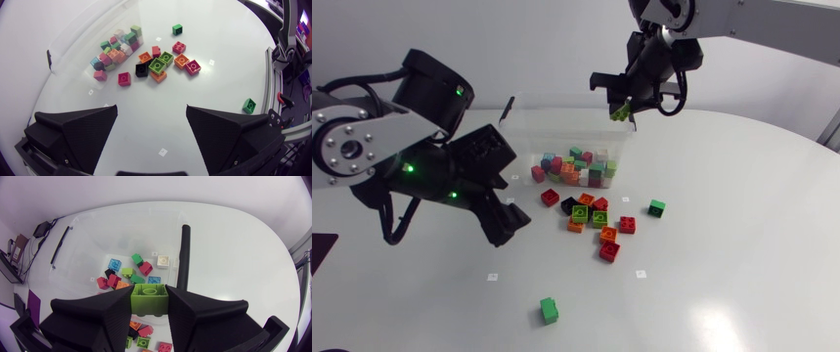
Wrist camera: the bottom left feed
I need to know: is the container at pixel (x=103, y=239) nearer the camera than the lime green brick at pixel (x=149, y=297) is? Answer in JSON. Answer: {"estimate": false}
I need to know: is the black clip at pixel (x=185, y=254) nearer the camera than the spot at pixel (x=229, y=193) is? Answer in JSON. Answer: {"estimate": true}
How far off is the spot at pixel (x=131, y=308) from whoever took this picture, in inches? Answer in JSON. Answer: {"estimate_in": 3.5}
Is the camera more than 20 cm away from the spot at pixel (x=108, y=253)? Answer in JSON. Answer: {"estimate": true}
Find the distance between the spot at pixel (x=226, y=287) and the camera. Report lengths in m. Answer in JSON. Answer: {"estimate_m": 0.289}
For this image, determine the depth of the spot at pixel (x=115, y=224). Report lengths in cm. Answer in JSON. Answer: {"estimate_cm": 24.3}
